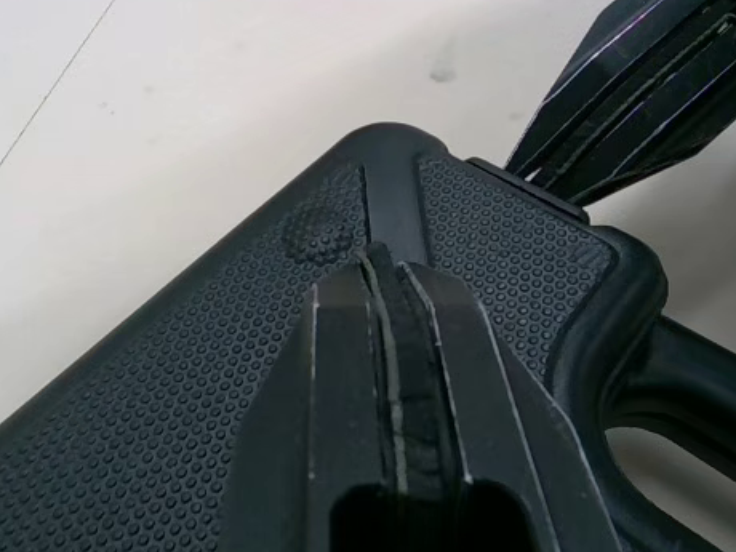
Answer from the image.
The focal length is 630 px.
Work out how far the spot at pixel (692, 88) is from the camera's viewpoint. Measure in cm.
The depth is 12.2 centimetres.
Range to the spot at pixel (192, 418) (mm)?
About 95 millimetres from the camera.
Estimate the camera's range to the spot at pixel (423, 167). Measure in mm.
About 120 millimetres from the camera.
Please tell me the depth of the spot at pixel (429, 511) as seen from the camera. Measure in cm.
5.7 centimetres from the camera.
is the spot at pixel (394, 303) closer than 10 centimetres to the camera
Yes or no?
yes
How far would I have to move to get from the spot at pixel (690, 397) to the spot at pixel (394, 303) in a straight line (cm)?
Somewhere around 6.2 centimetres.
